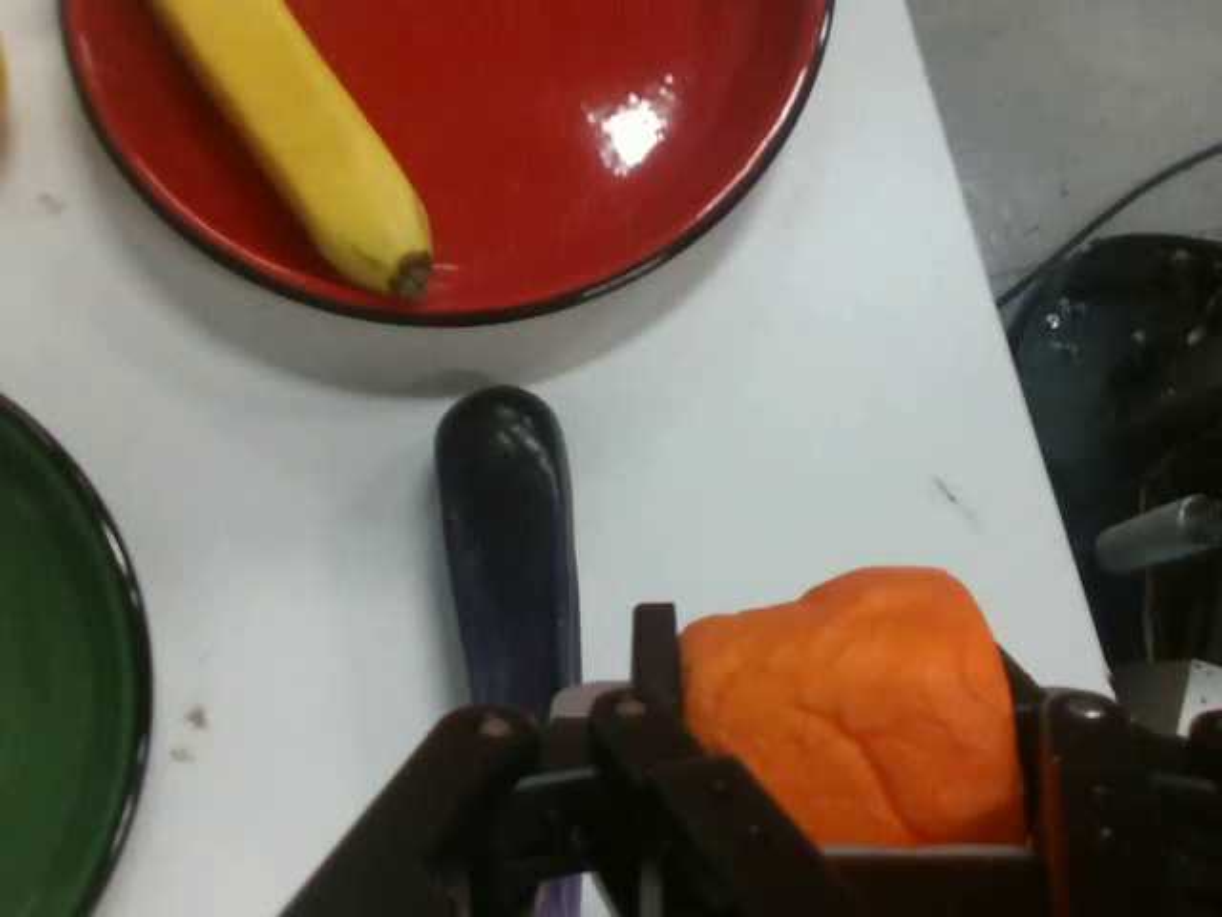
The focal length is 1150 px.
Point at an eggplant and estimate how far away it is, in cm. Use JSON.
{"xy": [508, 545], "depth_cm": 33.3}
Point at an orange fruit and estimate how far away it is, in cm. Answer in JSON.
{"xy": [854, 705], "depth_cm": 14.3}
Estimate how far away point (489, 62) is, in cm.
39.2
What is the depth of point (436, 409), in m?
0.38
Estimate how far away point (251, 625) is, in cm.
36.1
